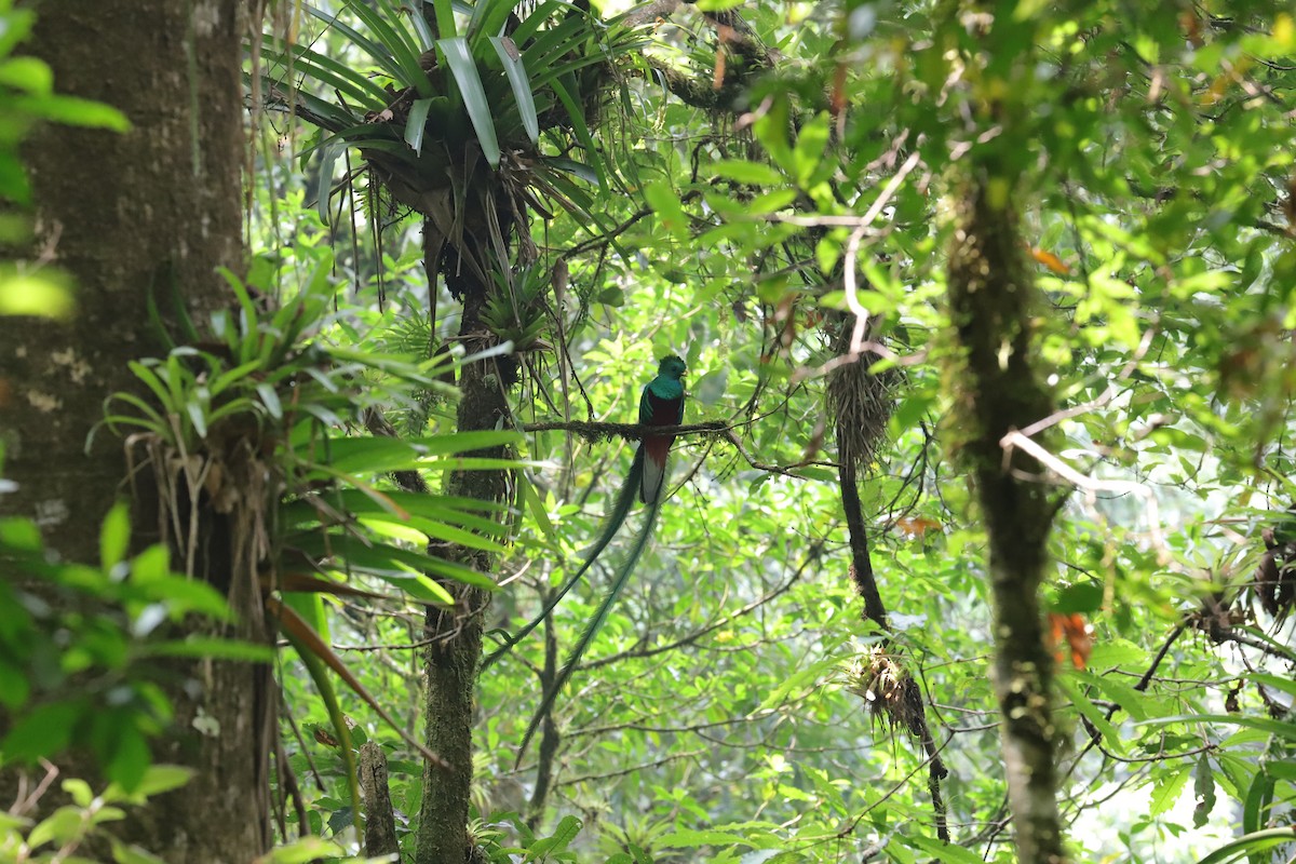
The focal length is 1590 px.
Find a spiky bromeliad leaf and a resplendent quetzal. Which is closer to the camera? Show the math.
Spiky bromeliad leaf: pixel (472, 95), depth ≈ 308.6 cm
Resplendent quetzal: pixel (649, 491), depth ≈ 392.9 cm
Depths: 308.6 < 392.9
Closer to the camera: spiky bromeliad leaf
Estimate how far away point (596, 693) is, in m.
5.544
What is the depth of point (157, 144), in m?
2.198
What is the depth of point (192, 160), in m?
2.216
